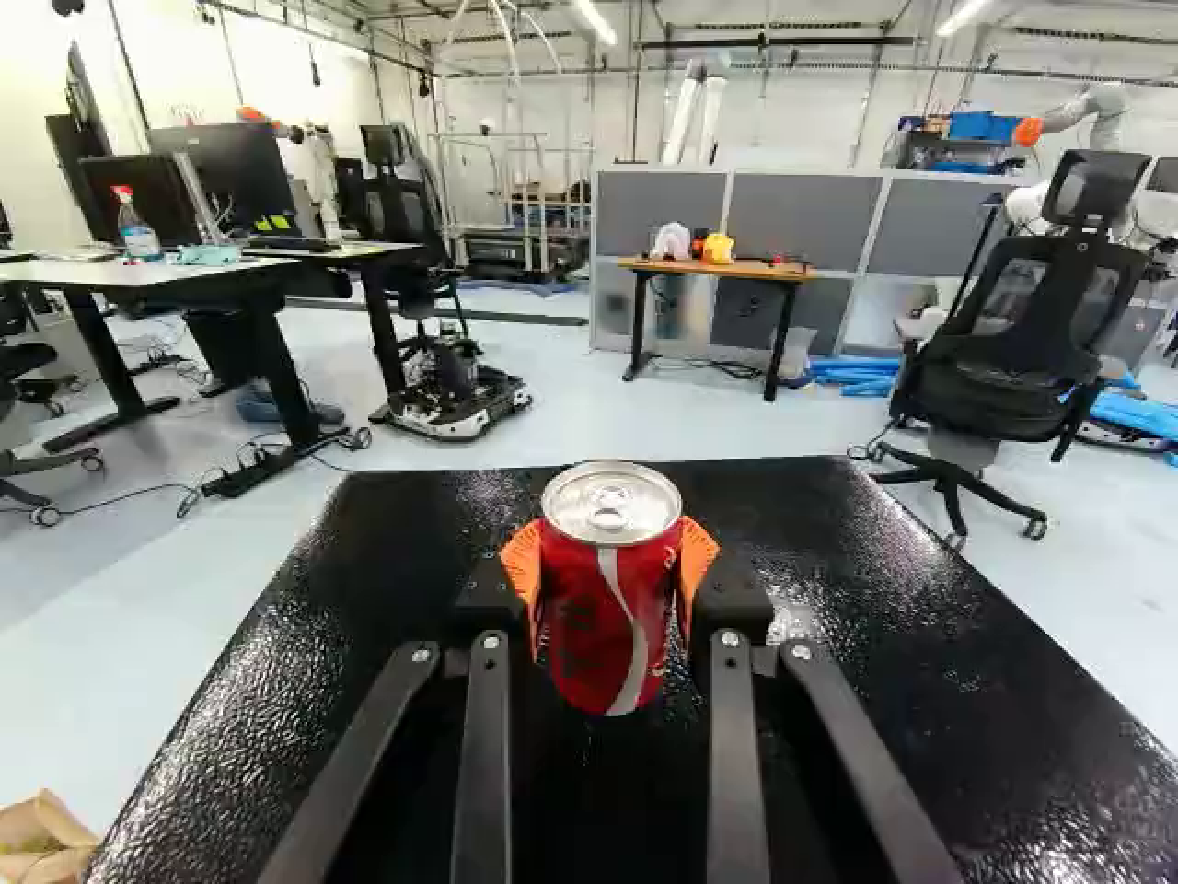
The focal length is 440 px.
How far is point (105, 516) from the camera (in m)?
1.519
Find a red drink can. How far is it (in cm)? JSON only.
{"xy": [612, 529], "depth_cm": 15.7}
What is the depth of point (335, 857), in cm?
7.8
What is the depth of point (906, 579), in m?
0.293
